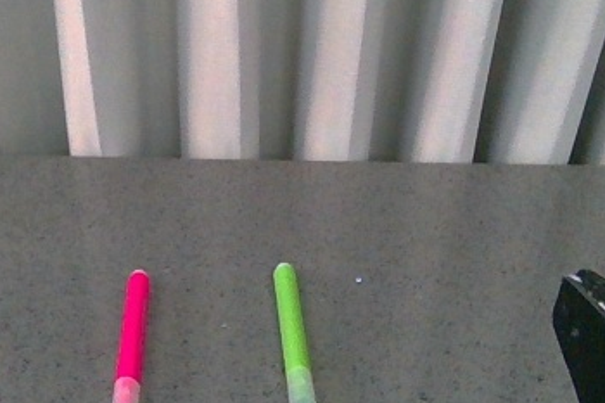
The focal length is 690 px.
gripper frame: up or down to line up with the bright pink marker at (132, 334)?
down
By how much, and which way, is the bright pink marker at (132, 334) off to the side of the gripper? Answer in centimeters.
5.6 centimeters to the left
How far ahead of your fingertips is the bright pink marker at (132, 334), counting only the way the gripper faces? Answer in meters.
around 0.245 meters
